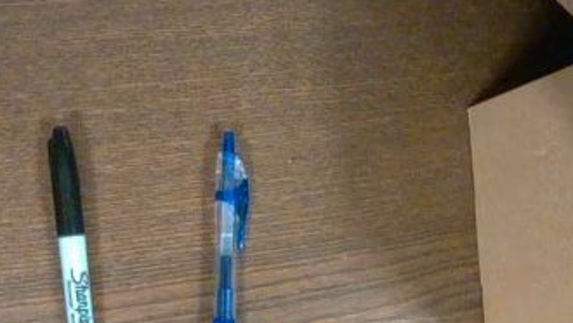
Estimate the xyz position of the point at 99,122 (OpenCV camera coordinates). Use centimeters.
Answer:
(-9.0, -1.9, 26.5)

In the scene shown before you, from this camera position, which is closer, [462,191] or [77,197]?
[77,197]

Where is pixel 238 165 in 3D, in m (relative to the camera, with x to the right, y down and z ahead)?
(-0.023, 0.002, 0.267)

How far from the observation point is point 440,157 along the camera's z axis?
28.8cm

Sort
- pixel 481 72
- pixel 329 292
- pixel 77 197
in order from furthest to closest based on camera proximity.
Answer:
pixel 481 72 → pixel 329 292 → pixel 77 197

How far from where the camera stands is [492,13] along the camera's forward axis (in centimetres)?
30.0

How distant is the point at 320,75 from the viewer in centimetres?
28.4

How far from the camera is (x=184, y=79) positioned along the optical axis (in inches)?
10.77

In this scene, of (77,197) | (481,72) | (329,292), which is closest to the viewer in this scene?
(77,197)

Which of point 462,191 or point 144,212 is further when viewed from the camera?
point 462,191

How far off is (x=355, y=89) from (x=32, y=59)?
15.7 centimetres

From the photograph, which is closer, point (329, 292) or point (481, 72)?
point (329, 292)

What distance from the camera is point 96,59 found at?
0.268m

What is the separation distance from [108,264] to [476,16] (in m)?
0.219

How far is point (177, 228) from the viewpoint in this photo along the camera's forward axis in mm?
265

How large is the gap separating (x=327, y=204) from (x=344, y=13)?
0.310 ft

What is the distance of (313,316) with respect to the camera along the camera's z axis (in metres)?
0.270

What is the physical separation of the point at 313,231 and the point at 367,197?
1.24 inches

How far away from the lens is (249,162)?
0.274m

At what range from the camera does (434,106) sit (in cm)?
29.1

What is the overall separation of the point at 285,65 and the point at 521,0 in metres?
0.124

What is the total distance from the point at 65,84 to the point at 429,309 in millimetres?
208

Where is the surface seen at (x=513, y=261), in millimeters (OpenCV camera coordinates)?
(97, 44, 250)
